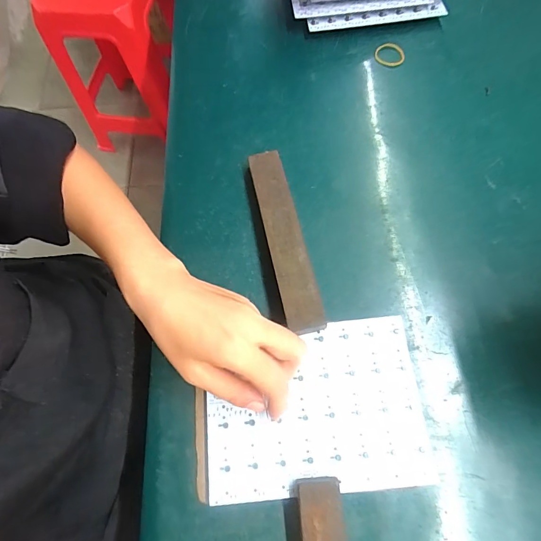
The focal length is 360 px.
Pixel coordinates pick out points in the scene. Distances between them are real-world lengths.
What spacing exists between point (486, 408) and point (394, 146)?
0.27 meters

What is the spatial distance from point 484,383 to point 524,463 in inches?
2.39

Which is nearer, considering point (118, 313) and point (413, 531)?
point (413, 531)

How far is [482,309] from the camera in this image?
0.32 meters

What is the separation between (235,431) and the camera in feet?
0.93

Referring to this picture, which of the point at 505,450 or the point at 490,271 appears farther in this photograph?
the point at 490,271

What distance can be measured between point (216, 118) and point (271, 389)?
1.027ft

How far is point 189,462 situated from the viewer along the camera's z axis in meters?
0.29

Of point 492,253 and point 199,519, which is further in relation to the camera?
point 492,253

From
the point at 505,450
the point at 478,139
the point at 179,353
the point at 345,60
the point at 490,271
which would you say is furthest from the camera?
the point at 345,60

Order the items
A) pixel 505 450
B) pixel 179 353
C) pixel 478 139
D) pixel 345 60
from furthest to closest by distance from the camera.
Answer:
pixel 345 60, pixel 478 139, pixel 505 450, pixel 179 353

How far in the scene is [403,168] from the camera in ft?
1.24

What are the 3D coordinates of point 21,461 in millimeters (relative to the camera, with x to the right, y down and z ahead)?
(-178, 137, 258)

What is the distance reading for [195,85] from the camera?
17.11 inches

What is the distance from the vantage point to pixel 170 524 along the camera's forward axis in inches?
10.68

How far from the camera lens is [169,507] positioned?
276 millimetres

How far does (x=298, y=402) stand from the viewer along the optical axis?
28.9cm

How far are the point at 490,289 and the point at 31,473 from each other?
0.40 metres

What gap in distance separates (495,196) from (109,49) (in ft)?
4.60

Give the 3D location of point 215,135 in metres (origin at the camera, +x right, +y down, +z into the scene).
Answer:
(-0.061, -0.152, 0.404)

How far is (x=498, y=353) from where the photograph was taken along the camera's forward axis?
30.7 centimetres

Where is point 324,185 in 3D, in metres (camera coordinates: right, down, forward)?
(0.057, -0.089, 0.376)

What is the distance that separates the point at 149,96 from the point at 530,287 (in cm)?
108.0
